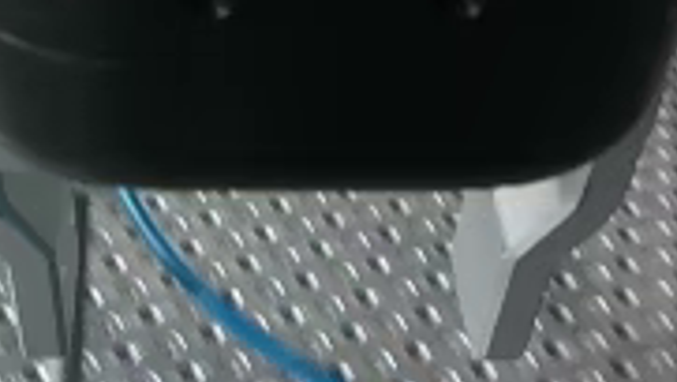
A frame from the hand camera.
Along the camera's viewing axis, point <211, 346> is 338 mm out.
The estimated distance from point <319, 335> to point <379, 286> is 36 mm.
Going straight from point <211, 346> to point <607, 230> covers 168 mm.
